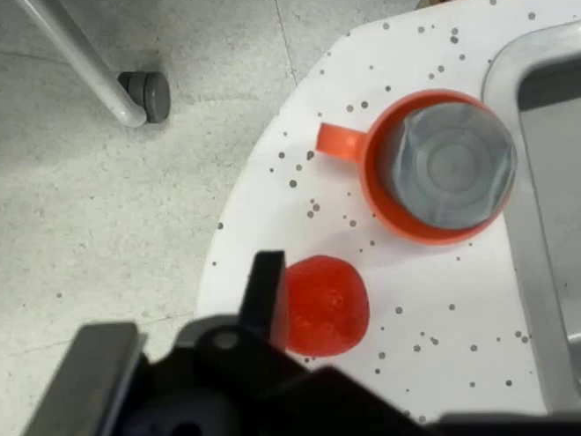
Q: I need the actual distance from the grey sink at column 540, row 260 to the orange cup at column 400, row 215, not the on-screen one. Answer in centimeters. Just the number.
A: 7.6
Q: i need the depth for the orange cup at column 400, row 215
Answer in centimeters. Just the number.
A: 24.0
Q: What's the extra depth of the spot at pixel column 278, row 24 beyond the spot at pixel column 307, row 214? Answer in centimeters. Just the number.
A: 53.8
Q: Determine the distance from the spot at pixel column 199, row 312 to the spot at pixel column 415, row 74. Answer in centimeters. Just the number.
A: 14.1
Q: Estimate the true distance between the spot at pixel column 278, row 24 and the spot at pixel column 40, row 154. Answer in centimeters. Just the number.
A: 35.5
Q: Which is the more faraway one, the spot at pixel column 341, row 150 or the spot at pixel column 199, row 312?
A: spot at pixel column 199, row 312
Q: Compute the depth of the spot at pixel column 415, row 74 in camera coordinates. Answer in centimeters. Just the number.
A: 27.1
